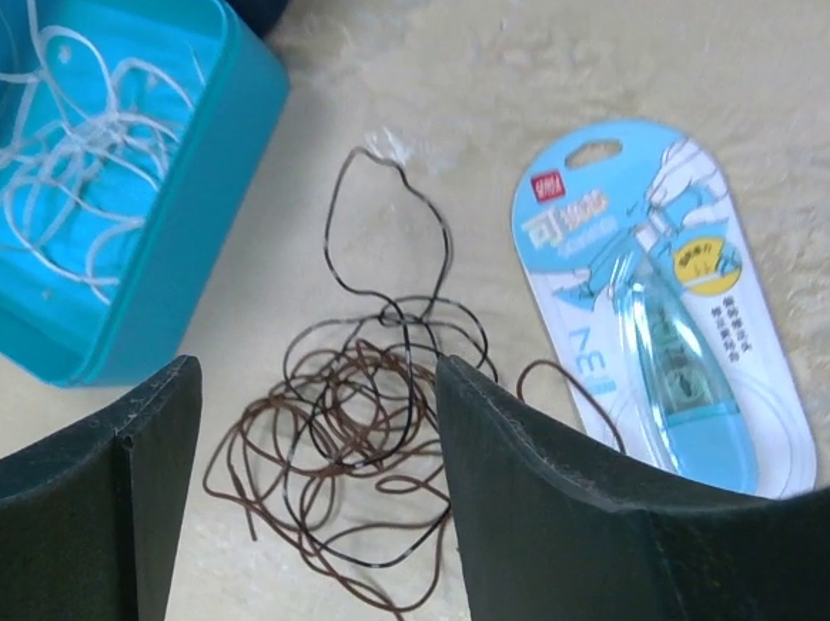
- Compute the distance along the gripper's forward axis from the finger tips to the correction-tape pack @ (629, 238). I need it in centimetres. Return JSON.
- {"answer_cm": 9.2}
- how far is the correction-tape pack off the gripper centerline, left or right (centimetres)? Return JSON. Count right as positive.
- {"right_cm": 12.3}
